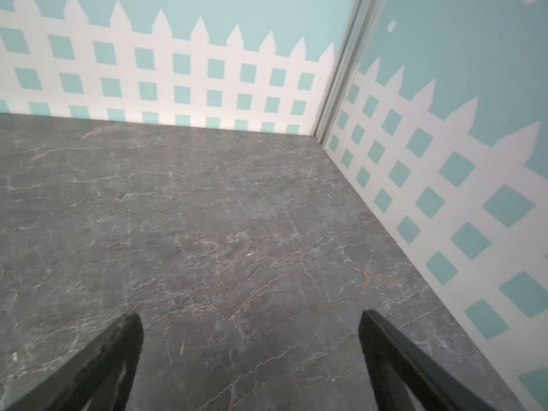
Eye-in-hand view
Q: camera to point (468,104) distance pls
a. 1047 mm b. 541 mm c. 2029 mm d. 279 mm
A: d
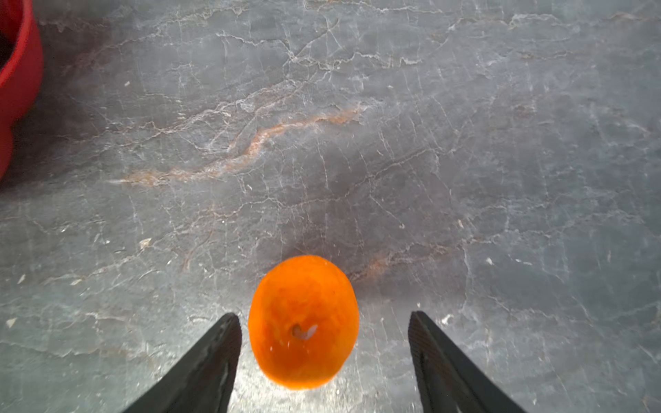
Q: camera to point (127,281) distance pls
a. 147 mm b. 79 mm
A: a
